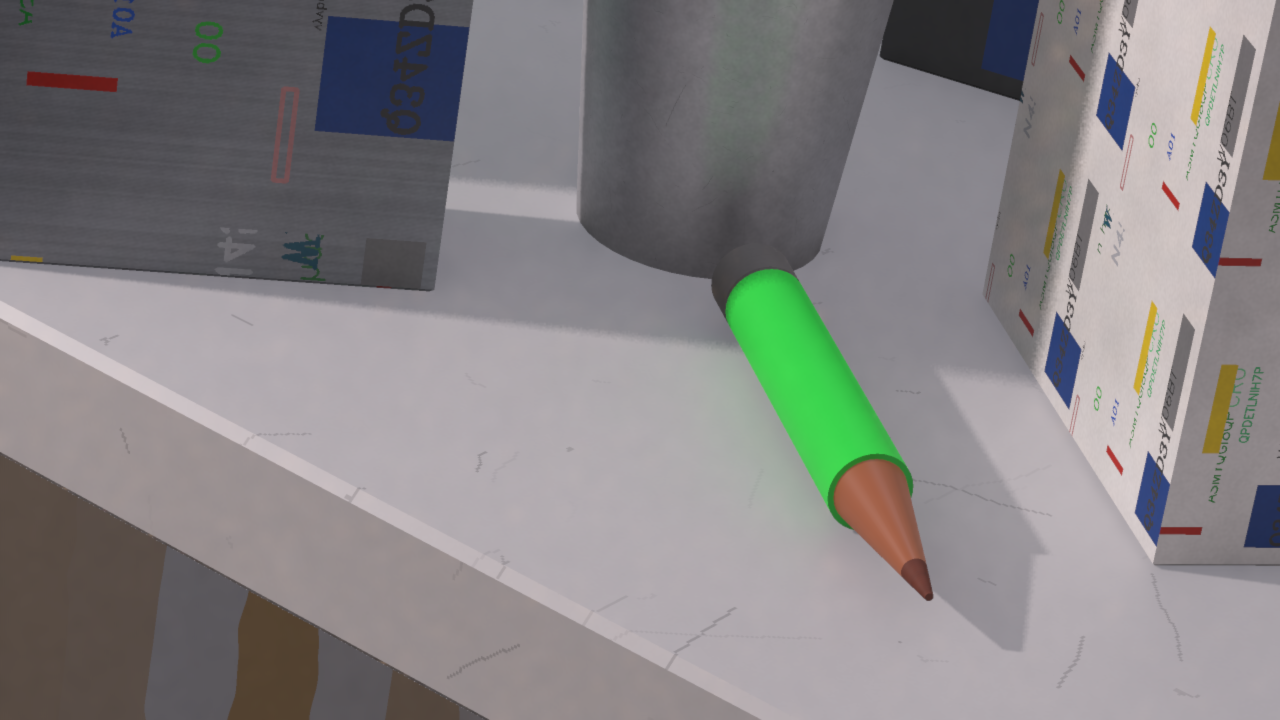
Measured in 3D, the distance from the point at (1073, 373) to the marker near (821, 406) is 0.057m.
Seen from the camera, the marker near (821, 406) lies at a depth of 0.824m.
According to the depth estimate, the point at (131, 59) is 0.844m from the camera.
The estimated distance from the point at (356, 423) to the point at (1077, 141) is 0.141m.
